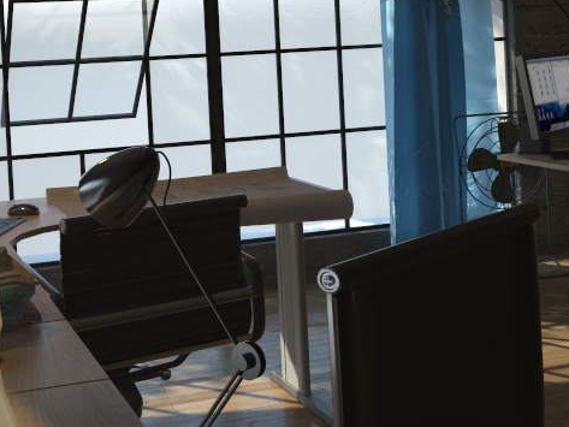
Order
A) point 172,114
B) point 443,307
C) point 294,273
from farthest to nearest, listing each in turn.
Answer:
point 172,114 → point 294,273 → point 443,307

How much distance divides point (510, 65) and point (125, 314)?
3792mm

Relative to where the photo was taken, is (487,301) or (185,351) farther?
(185,351)

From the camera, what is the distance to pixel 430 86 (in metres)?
5.28

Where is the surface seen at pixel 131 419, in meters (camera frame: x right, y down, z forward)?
(-0.21, 0.28, 1.48)

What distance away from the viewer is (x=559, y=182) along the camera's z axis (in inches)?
233

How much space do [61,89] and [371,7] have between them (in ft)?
17.6

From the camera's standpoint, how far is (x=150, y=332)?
8.36ft

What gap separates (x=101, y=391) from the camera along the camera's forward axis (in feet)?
5.24

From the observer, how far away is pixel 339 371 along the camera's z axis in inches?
42.9

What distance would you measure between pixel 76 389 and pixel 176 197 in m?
1.85

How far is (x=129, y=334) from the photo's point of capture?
8.25 ft

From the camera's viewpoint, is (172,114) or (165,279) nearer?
(165,279)

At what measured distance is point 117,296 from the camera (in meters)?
2.51

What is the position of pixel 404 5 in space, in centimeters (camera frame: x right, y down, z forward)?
(60, -104, 527)

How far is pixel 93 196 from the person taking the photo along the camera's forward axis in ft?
3.36

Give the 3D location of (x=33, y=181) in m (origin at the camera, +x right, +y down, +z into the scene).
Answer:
(-4.11, -0.52, 17.26)

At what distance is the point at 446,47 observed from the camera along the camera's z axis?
5297mm

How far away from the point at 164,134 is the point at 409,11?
1172 centimetres

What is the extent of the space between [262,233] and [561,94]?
15.0 meters

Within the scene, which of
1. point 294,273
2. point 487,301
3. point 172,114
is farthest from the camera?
point 172,114

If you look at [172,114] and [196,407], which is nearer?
[196,407]

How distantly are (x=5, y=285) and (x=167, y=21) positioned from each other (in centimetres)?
1595
